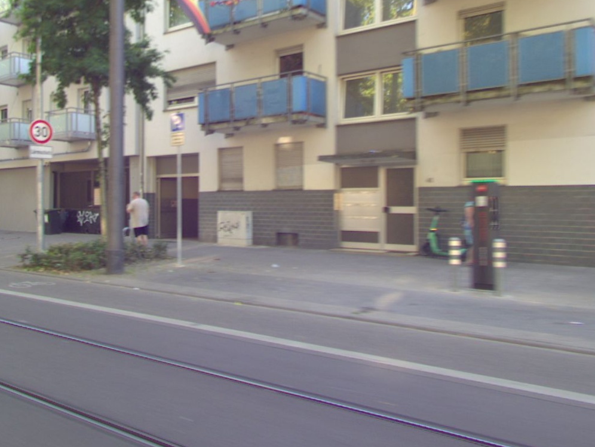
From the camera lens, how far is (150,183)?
69.6 feet

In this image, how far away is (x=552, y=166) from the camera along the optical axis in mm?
13949

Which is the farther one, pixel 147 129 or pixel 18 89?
pixel 18 89

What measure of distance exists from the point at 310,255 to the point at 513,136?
548cm

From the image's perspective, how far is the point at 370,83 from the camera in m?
17.9

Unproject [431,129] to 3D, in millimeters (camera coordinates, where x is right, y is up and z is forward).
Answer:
(3233, 2256, 15313)

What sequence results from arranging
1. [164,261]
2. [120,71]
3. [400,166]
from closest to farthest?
[120,71] → [164,261] → [400,166]

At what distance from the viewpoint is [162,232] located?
2163 centimetres

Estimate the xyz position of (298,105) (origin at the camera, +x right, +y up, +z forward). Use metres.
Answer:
(0.02, 3.02, 15.71)

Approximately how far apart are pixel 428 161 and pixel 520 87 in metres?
3.03

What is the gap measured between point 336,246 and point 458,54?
5.90m

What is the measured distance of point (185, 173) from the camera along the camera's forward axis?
2033 centimetres

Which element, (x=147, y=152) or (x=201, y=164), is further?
(x=147, y=152)

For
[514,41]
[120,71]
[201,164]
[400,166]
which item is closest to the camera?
[120,71]

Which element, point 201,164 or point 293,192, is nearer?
point 293,192

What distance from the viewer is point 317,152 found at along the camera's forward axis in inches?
672

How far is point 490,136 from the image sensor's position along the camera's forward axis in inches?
578

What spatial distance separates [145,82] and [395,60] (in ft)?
21.5

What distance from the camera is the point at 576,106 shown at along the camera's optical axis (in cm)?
1367

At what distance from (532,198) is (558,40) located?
3.38m

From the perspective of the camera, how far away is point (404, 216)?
16016mm

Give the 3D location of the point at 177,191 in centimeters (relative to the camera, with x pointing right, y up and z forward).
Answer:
(-459, 119, 2232)

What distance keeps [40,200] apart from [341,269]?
54.9ft
